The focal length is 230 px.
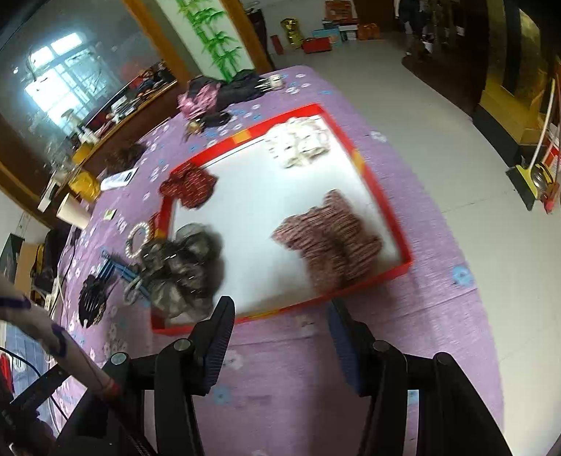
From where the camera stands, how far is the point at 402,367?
6.1 cm

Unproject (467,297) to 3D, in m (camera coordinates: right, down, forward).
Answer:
(0.167, 0.058, 0.140)

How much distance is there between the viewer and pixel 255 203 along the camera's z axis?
0.881 feet

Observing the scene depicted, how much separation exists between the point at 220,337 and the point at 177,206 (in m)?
0.289

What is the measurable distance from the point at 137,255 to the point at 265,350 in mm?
263

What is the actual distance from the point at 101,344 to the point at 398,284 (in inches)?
17.15

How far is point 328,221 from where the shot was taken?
19.1cm

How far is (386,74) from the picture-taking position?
1715 mm

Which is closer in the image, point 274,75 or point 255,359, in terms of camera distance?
point 255,359

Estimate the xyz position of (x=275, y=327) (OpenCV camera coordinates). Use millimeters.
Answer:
(-5, 90, 191)

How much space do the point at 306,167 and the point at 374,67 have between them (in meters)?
2.562

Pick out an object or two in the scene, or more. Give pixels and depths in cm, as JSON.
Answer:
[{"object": "red-rimmed white tray", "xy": [403, 244], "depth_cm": 16.8}, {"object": "black scrunchie", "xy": [189, 262], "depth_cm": 19.7}]

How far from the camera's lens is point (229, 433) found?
5.65 inches

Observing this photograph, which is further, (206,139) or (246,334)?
(206,139)

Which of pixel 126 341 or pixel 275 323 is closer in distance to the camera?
pixel 275 323

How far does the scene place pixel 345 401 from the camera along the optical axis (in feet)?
0.448

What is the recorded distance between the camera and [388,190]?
223 mm

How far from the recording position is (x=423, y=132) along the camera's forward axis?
119.2 centimetres
